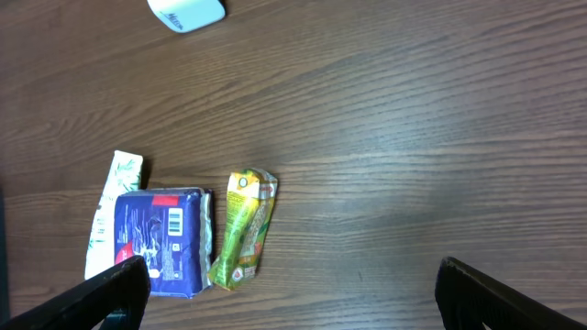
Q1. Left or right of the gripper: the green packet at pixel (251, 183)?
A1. left

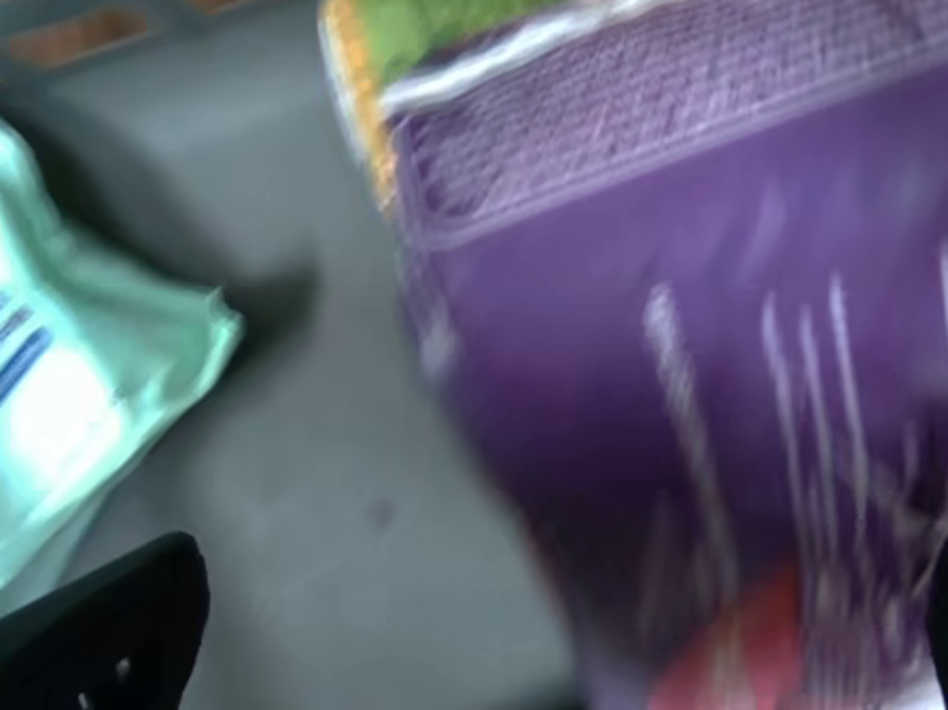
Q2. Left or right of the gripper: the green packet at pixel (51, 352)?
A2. left

